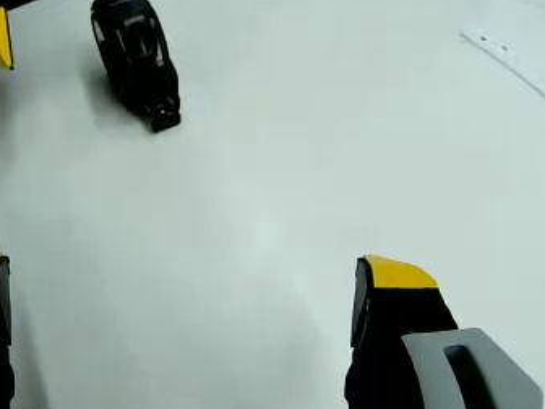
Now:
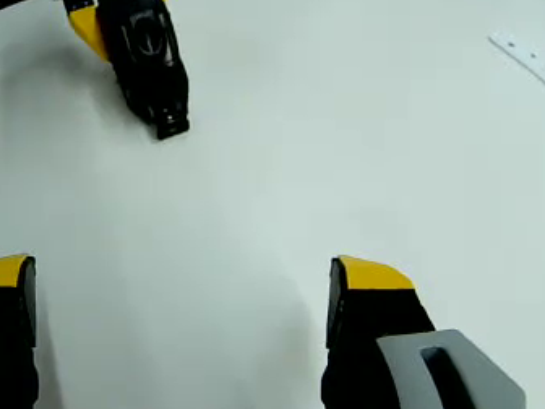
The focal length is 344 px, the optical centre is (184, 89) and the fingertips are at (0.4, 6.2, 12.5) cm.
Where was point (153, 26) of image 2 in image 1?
[145, 30]
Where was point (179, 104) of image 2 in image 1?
[172, 100]
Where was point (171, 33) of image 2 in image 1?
[160, 35]
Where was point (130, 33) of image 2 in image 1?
[125, 36]
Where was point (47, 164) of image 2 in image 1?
[48, 160]
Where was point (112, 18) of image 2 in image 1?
[107, 23]
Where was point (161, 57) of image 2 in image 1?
[153, 58]
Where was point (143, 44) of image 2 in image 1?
[137, 46]
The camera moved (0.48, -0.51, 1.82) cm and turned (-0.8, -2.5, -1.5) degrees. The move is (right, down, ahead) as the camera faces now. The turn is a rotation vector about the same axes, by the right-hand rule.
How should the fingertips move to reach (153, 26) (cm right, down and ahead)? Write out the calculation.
Match in image 1: (145, 30)
Lens distortion: small
Corrected for the turn = (145, 30) rotated by (0.8, 2.5, 1.5) degrees = (162, 24)
Parallax in x = 162 - 153 = 9 px, too small to triangulate
Estimated depth ~ 22.7 cm
Right of the camera = (x - centre x) * depth / focal length = (153 - 184) * 22.7 / 344 = -2.0 cm
Down from the camera = (y - centre y) * depth / focal length = (26 - 89) * 22.7 / 344 = -4.2 cm
Offset = (right, down, depth) - fingertips = (-2.0, -4.2, 22.7) - (0.4, 6.2, 12.5) = (-2.4, -10.4, 10.2) cm
Between the fingers? no
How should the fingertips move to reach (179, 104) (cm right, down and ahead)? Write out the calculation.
Match in image 1: (172, 100)
Lens distortion: small
Corrected for the turn = (172, 100) rotated by (0.8, 2.5, 1.5) degrees = (187, 95)
Parallax in y = 95 - 104 = -9 px, too small to triangulate
Estimated depth ~ 23.4 cm
Right of the camera = (x - centre x) * depth / focal length = (179 - 184) * 23.4 / 344 = -0.3 cm
Down from the camera = (y - centre y) * depth / focal length = (104 - 89) * 23.4 / 344 = 1.0 cm
Offset = (right, down, depth) - fingertips = (-0.3, 1.0, 23.4) - (0.4, 6.2, 12.5) = (-0.7, -5.2, 10.9) cm
Between the fingers? no
